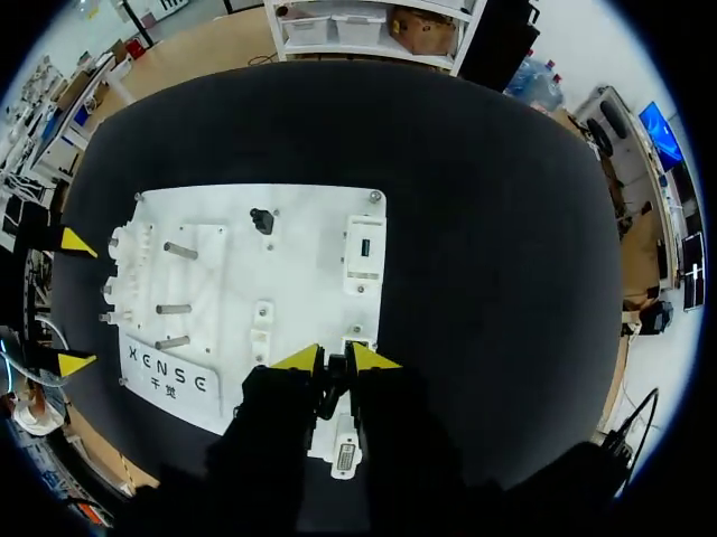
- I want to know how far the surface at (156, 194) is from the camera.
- 20.4cm.
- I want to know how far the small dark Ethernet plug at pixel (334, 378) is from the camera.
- 9.4cm.
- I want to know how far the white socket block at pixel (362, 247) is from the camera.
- 16.8cm.
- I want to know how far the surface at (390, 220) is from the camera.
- 19.8cm.
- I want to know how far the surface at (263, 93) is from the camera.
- 23.1cm.
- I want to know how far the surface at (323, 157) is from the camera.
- 21.0cm.
